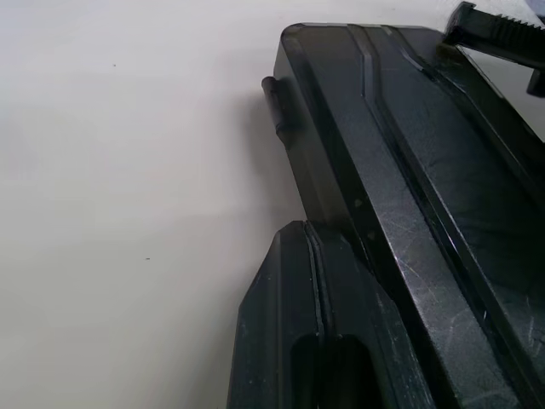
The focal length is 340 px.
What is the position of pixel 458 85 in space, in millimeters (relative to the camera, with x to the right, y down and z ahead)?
(65, -42, 116)

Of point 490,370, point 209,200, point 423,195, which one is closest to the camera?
point 490,370

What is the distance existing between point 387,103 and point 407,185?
1.26 inches

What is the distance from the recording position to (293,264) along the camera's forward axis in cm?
6.7

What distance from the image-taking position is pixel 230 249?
99mm

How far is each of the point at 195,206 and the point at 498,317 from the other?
3.26 inches

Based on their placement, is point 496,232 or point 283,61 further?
point 283,61

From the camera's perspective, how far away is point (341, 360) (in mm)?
56

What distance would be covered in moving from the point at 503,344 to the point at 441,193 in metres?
0.037

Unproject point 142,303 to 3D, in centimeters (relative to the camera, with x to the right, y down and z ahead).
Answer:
(-3.3, 2.5, 8.7)

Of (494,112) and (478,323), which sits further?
(494,112)

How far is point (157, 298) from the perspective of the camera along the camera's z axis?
8.8cm

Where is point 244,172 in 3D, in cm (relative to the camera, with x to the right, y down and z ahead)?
(-0.9, -1.2, 11.7)

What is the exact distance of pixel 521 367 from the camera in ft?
0.210

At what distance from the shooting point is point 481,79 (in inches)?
4.79

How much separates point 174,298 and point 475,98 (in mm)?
116

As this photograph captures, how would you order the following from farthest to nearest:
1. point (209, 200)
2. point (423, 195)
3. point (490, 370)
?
point (209, 200) > point (423, 195) > point (490, 370)

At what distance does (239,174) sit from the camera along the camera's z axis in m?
0.116

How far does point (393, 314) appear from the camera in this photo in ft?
0.200

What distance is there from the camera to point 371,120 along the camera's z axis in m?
0.098

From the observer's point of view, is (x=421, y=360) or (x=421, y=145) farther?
(x=421, y=145)

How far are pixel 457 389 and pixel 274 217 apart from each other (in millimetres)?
65
